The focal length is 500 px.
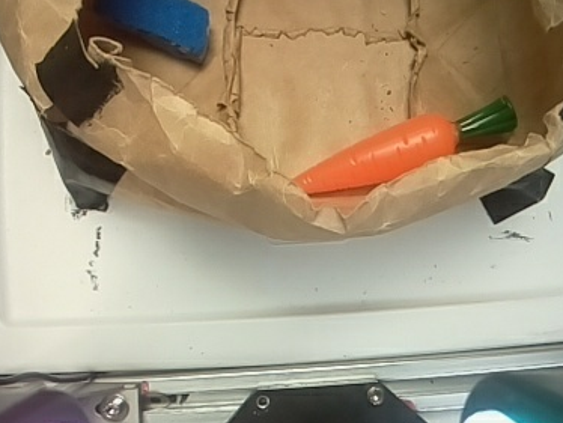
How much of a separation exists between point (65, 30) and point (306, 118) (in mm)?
153

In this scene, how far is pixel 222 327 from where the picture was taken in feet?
0.906

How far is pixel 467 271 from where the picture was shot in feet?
0.927

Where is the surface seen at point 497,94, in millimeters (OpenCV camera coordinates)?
(128, -70, 299)

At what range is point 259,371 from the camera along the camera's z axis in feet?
0.903

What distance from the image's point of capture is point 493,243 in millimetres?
285

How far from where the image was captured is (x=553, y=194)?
29.0cm

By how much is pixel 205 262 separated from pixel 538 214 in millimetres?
193

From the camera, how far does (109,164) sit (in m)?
0.207

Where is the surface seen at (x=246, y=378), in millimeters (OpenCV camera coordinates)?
(-20, 94, 274)

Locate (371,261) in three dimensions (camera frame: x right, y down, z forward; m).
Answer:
(0.051, 0.028, 0.282)

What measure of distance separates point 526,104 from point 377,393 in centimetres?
18.3

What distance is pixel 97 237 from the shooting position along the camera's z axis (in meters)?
0.282

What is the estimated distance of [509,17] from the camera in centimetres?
29.9

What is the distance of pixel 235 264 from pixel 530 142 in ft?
0.541

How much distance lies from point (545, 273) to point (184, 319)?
0.208 meters

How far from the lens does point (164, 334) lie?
0.275 m

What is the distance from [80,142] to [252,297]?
0.129 metres
